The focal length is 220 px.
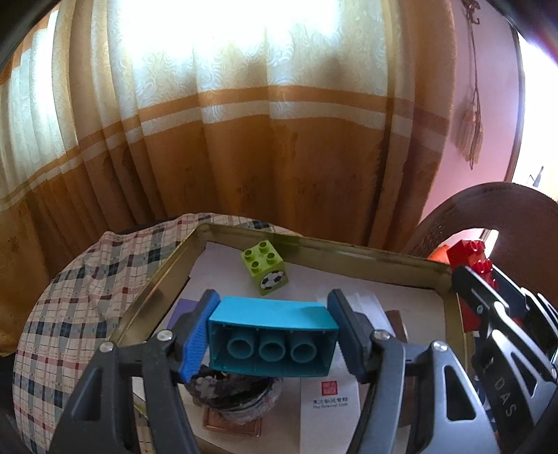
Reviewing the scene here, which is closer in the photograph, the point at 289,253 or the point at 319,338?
the point at 319,338

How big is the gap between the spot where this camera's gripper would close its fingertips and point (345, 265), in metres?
0.105

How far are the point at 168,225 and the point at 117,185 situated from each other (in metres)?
0.351

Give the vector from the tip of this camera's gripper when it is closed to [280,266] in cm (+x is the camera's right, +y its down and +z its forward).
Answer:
(0.7, -1.0, 6.3)

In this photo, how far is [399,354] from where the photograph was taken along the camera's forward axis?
61mm

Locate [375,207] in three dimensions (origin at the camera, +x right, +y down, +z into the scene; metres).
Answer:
(0.220, -0.068, 0.418)

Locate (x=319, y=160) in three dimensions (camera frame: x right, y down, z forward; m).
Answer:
(0.098, -0.165, 0.419)

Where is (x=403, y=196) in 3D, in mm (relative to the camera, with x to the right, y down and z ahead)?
(261, -85, 363)

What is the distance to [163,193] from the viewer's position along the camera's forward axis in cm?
47.6

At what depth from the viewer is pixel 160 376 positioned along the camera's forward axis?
2.06 inches

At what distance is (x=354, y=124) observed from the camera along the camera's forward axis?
35.9 centimetres

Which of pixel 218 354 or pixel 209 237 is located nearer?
pixel 218 354

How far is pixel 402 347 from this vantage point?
64 millimetres

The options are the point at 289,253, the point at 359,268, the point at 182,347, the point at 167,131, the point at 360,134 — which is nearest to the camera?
the point at 182,347

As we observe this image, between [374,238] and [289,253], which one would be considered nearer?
[289,253]

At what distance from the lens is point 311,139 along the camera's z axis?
0.384 meters

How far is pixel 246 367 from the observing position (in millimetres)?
97

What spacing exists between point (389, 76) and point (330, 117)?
15.8cm

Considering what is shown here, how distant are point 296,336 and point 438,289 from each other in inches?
7.24

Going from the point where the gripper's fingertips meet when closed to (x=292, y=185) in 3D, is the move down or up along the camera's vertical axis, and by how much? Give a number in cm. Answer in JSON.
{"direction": "up", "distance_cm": 14.5}

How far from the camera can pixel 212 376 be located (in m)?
0.108

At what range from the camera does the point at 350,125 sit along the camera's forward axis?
0.369 m

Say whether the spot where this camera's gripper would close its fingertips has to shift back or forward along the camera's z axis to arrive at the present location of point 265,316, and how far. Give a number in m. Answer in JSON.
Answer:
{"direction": "back", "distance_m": 0.032}

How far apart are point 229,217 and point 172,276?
0.470 feet

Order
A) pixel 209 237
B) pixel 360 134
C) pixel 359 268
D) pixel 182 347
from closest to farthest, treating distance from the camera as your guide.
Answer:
pixel 182 347 < pixel 359 268 < pixel 209 237 < pixel 360 134

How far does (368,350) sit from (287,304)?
52 mm

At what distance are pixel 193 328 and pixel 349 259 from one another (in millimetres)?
160
